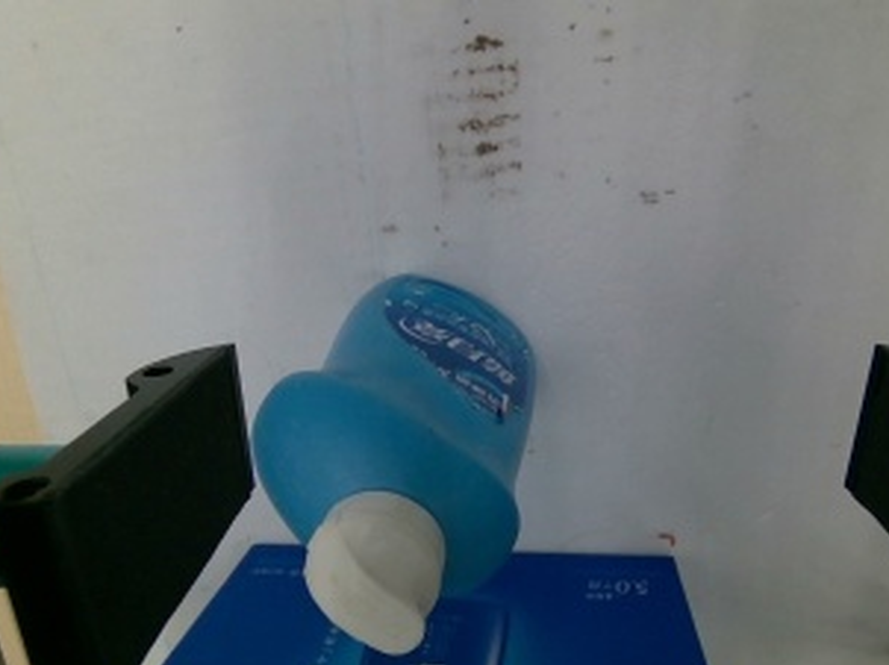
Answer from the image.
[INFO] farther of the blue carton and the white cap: the blue carton
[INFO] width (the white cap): 3.2 centimetres
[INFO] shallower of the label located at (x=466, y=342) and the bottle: the bottle
